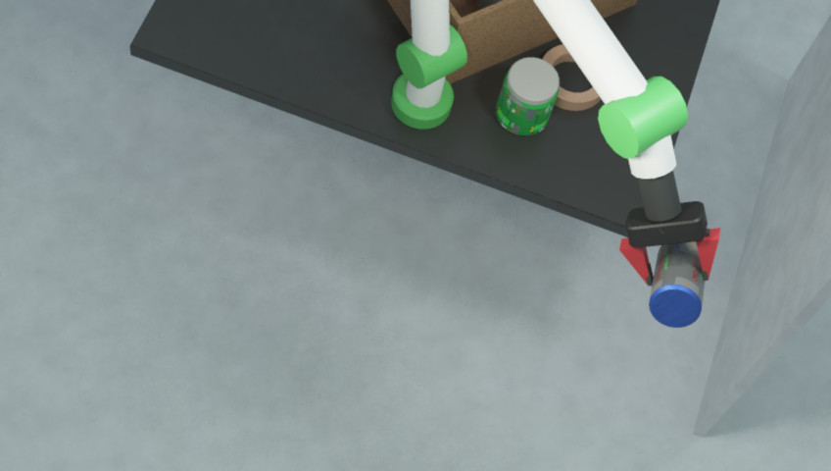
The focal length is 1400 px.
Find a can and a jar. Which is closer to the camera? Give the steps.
Can: at (677, 286), depth ~ 175.7 cm
Jar: at (527, 96), depth ~ 214.0 cm
Compare the depths: 175.7 < 214.0
Closer to the camera: can
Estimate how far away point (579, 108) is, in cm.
225.9
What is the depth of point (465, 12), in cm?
232.4
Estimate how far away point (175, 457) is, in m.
2.573
